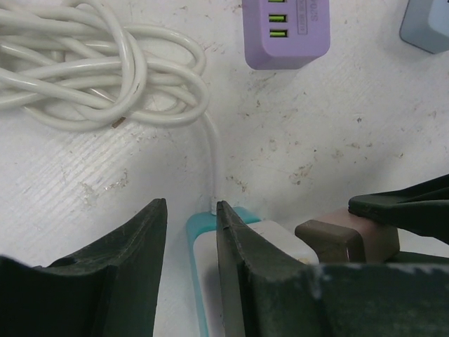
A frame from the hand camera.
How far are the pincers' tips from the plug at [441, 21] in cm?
Distance is 22.7cm.

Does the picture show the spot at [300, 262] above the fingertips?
No.

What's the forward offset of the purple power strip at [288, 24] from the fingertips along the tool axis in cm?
Looks like 11.5cm.

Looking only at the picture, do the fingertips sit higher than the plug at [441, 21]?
No.

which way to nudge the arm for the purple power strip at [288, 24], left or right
Hmm, right.

